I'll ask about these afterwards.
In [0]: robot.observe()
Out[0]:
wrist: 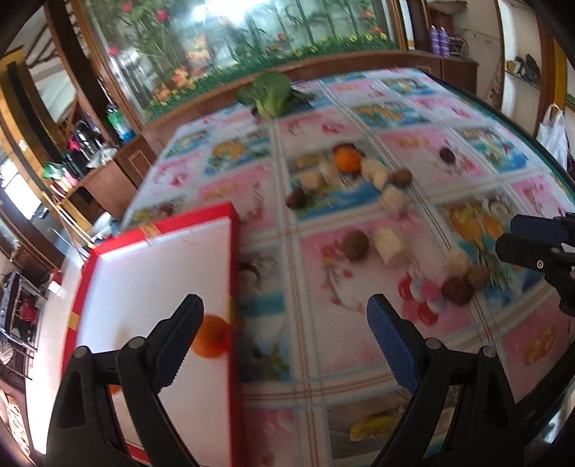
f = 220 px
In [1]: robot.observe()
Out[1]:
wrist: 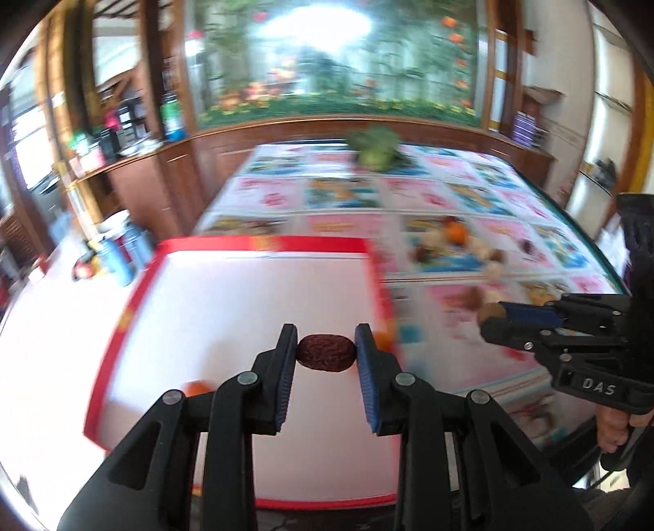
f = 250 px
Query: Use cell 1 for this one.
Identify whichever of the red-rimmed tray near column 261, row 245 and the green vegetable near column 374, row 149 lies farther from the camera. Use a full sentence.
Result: Of the red-rimmed tray near column 261, row 245 and the green vegetable near column 374, row 149, the one with the larger depth is the green vegetable.
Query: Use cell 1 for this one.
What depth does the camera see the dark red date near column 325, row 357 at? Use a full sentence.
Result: Looking through the camera, the dark red date near column 325, row 357 is about 110 millimeters away.
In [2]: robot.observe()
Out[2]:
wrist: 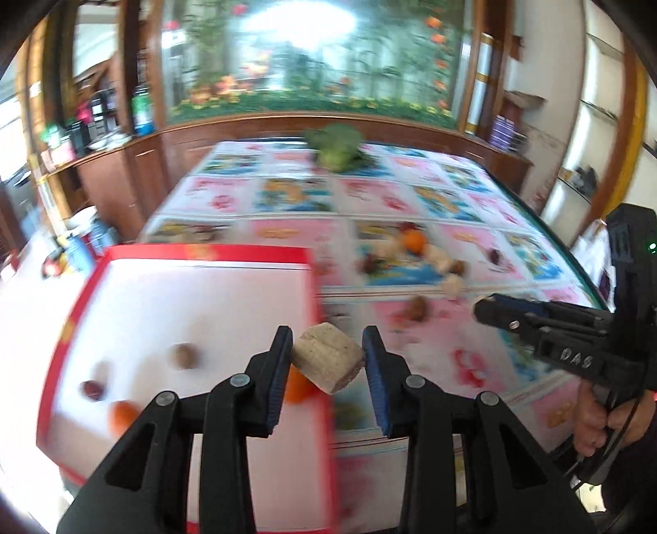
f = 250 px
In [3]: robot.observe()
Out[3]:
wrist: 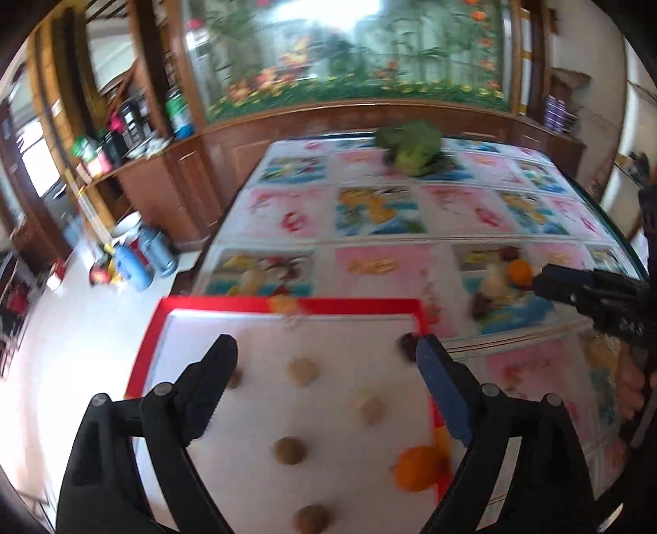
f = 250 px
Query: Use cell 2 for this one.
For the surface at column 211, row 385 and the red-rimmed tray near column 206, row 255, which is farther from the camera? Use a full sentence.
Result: Of the surface at column 211, row 385 and the red-rimmed tray near column 206, row 255, the one farther from the camera is the red-rimmed tray near column 206, row 255.
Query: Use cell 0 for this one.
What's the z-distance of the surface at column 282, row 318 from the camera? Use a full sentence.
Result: The distance between the lens and the surface at column 282, row 318 is 168 millimeters.
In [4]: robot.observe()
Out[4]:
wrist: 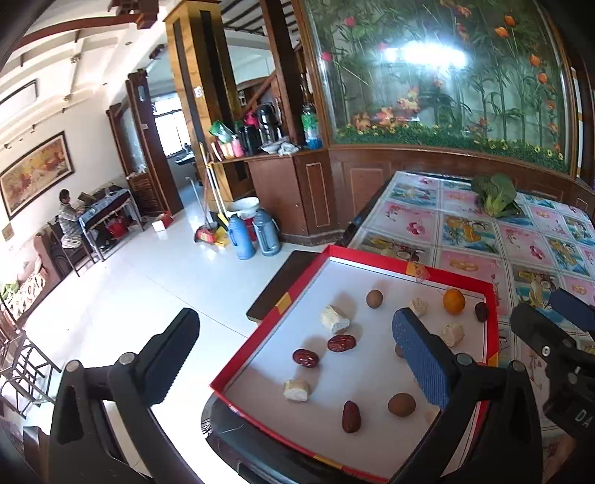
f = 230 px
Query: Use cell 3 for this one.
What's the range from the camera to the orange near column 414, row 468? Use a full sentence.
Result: From where the picture was taken, the orange near column 414, row 468 is about 114 millimeters away.
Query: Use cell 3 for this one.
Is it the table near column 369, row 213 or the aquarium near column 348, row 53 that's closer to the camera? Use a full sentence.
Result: Comparing how far the table near column 369, row 213 and the aquarium near column 348, row 53 are from the camera, the nearer is the table.
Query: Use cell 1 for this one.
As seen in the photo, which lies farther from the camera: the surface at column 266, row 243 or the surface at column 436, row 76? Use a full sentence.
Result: Of the two, the surface at column 266, row 243 and the surface at column 436, row 76, the farther is the surface at column 436, row 76.
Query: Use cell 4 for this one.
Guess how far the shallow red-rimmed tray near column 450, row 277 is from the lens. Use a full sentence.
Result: The distance between the lens and the shallow red-rimmed tray near column 450, row 277 is 255 millimeters.
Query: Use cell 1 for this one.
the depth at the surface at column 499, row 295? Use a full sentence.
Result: The surface at column 499, row 295 lies at roughly 251 millimeters from the camera.
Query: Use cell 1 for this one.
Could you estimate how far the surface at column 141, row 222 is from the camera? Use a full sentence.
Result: The z-distance from the camera to the surface at column 141, row 222 is 1320 millimeters.
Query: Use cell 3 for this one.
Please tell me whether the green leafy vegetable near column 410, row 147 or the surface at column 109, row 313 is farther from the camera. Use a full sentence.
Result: In terms of distance to the camera, between the green leafy vegetable near column 410, row 147 and the surface at column 109, row 313 the larger belongs to the surface at column 109, row 313.
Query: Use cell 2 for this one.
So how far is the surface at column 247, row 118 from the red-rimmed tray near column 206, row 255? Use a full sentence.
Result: As the crow flies, the surface at column 247, row 118 to the red-rimmed tray near column 206, row 255 is 1147 millimeters.
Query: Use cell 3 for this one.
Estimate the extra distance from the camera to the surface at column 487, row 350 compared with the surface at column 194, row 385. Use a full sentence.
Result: Depth-wise, the surface at column 487, row 350 exceeds the surface at column 194, row 385 by 123 millimeters.
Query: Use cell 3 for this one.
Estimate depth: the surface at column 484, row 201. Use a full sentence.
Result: From the look of it, the surface at column 484, row 201 is 344 millimeters from the camera.
